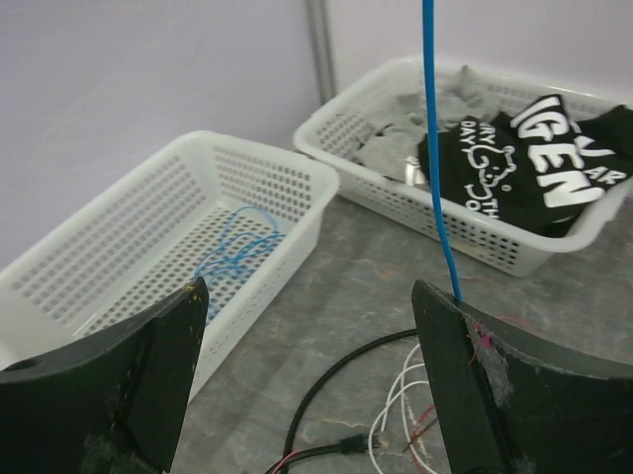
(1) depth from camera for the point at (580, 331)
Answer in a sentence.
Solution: The point at (580, 331) is at a depth of 14.8 inches.
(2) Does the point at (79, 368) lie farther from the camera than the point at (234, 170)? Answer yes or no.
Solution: no
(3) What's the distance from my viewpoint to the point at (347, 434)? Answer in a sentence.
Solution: In this image, the depth of the point at (347, 434) is roughly 13.7 inches.
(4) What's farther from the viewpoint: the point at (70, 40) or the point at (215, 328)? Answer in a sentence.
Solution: Of the point at (70, 40) and the point at (215, 328), the camera is farther from the point at (70, 40).
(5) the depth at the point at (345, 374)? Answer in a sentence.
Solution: In this image, the depth of the point at (345, 374) is roughly 15.1 inches.
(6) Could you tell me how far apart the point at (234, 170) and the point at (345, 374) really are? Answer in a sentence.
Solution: Going straight from the point at (234, 170) to the point at (345, 374) covers 12.1 inches.
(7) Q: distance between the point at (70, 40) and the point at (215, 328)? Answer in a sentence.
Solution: The point at (70, 40) and the point at (215, 328) sit about 13.9 inches from each other.
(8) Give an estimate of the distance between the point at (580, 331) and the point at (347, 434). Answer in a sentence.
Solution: Measured in 3D, the distance from the point at (580, 331) to the point at (347, 434) is 9.8 inches.
